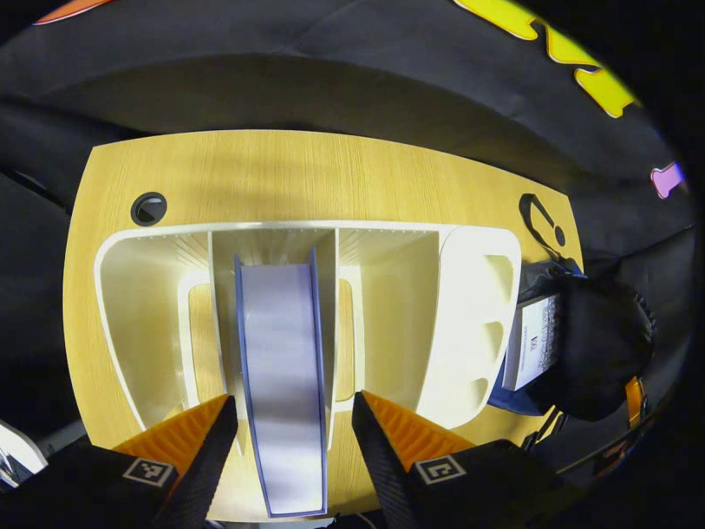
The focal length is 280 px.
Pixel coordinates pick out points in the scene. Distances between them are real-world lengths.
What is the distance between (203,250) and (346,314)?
0.214 m

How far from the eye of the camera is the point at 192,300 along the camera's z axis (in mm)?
294

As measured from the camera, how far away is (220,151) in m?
0.343

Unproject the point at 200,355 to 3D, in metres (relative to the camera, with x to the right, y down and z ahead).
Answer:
(-0.187, 0.129, 0.288)

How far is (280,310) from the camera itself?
10.8cm

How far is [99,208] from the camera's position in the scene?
268mm

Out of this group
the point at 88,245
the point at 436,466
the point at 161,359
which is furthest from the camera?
the point at 88,245

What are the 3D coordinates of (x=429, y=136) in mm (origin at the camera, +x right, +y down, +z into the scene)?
(143, -249, 417)

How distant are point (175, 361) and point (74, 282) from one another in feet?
0.713

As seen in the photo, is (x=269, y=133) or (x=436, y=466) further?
(x=269, y=133)

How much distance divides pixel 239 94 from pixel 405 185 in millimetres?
292

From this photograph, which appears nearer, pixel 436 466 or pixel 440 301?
pixel 436 466

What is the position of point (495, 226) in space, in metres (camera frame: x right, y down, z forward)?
(0.279, -0.086, 0.477)

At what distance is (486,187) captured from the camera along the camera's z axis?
48.9 cm

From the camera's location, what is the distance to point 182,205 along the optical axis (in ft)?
1.032

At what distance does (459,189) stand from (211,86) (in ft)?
1.431

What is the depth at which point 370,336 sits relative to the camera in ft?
1.094

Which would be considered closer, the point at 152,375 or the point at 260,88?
the point at 152,375

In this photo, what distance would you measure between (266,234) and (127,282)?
0.126m

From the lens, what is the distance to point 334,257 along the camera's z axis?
0.179 meters

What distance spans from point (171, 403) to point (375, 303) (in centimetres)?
27.3

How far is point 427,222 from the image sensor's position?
0.426 meters

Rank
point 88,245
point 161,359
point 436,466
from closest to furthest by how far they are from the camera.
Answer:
point 436,466, point 161,359, point 88,245
